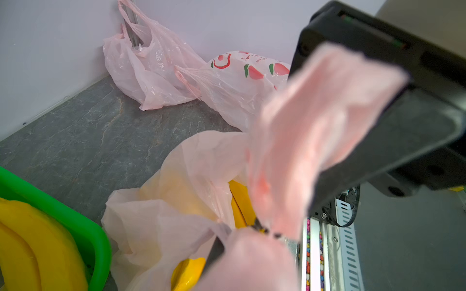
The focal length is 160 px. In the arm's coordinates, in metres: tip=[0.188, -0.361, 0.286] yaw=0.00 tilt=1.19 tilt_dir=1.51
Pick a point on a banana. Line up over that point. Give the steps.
Banana: pixel (49, 239)
Going straight down, the gripper lands at: (212, 276)
Offset right in the picture ≈ -0.219 m
Offset up in the picture ≈ 0.027 m
Picture right, in the arm's axes = (cos(yaw), sin(yaw)) = (cos(0.00), sin(0.00)) = (1.000, 0.000)
Picture up, in the arm's axes = (-sin(yaw), cos(yaw)) = (0.000, 1.000)
Move = offset right × picture right + offset up × picture up = -0.219 × (1.000, 0.000) + 0.027 × (0.000, 1.000) = (-0.219, 0.027) m
New position = tip + move = (0.188, -0.361) + (-0.219, 0.027) = (-0.031, -0.334) m
Distance to move = √((-0.219)² + 0.027²) = 0.221 m
Lined up to begin with (within 0.02 m)? 0.221 ≥ 0.02, so no
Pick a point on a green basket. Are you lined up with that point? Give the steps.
Green basket: pixel (91, 239)
Going straight down, the gripper lands at: (212, 276)
Offset right in the picture ≈ -0.174 m
Offset up in the picture ≈ 0.030 m
Picture right, in the arm's axes = (cos(yaw), sin(yaw)) = (cos(0.00), sin(0.00)) = (1.000, 0.000)
Picture up, in the arm's axes = (-sin(yaw), cos(yaw)) = (0.000, 1.000)
Move = offset right × picture right + offset up × picture up = -0.174 × (1.000, 0.000) + 0.030 × (0.000, 1.000) = (-0.174, 0.030) m
New position = tip + move = (0.188, -0.361) + (-0.174, 0.030) = (0.014, -0.331) m
Distance to move = √((-0.174)² + 0.030²) = 0.177 m
Lined up (within 0.02 m)? 0.177 ≥ 0.02, so no
